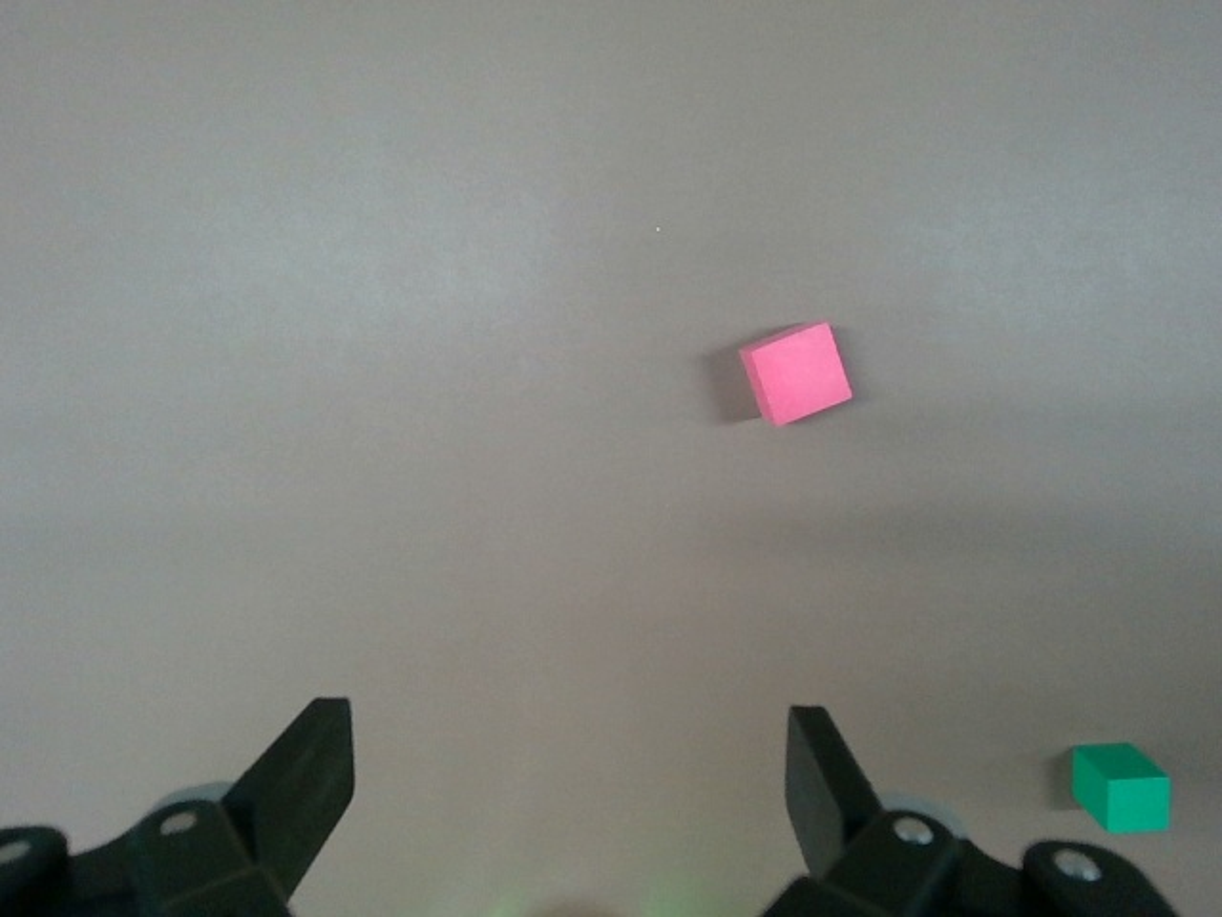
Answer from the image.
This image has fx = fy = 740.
If the robot grabbed at the view's centre and missed the green cube at (1121, 788), which way should the next attempt move, right or left?

right

Turn this picture upside down. Is the green cube at (1121, 788) then on the left or right of the pink cube at (795, 371)?

left

If pixel rows were numbered from the bottom of the photo upward, which of the green cube at (1121, 788) or the pink cube at (795, 371) would sit on a higher-numbered row?

the pink cube

Suppose the image is cut in two down the middle and only the left piece is saved. Is the pink cube at (795, 371) in the saved piece?

no

